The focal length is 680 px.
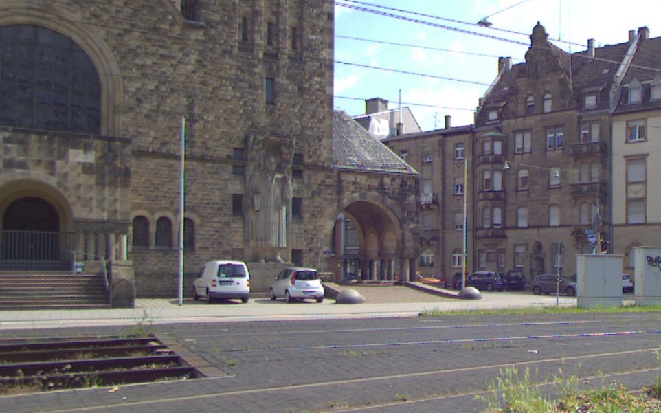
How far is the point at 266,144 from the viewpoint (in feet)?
123

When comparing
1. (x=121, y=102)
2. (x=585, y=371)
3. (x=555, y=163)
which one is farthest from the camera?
(x=555, y=163)

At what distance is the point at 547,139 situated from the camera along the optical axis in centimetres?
6580

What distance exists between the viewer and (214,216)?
36.1 m

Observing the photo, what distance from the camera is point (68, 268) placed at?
30411 millimetres

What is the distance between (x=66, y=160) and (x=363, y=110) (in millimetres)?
53446

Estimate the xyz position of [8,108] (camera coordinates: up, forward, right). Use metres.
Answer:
(4.09, 34.26, -14.11)

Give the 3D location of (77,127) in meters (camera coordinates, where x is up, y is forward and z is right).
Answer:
(3.48, 35.16, -11.56)

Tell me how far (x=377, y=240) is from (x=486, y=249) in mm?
27698

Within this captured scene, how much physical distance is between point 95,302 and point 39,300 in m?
1.85

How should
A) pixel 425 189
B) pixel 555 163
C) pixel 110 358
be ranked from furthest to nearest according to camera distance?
pixel 425 189
pixel 555 163
pixel 110 358

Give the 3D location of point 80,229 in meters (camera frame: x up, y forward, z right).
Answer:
(-0.99, 31.03, -10.20)

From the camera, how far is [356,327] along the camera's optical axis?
1422 cm

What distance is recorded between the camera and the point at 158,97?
35704 millimetres

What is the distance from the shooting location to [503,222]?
215 ft

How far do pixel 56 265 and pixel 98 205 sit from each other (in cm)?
286

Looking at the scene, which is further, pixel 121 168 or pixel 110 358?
pixel 121 168

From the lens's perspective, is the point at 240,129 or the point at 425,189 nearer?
the point at 240,129

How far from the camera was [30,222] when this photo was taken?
33.1 m

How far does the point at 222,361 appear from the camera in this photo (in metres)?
9.28

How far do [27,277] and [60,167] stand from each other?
4537mm

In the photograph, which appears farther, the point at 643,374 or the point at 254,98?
the point at 254,98

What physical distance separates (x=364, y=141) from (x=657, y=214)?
29.9m
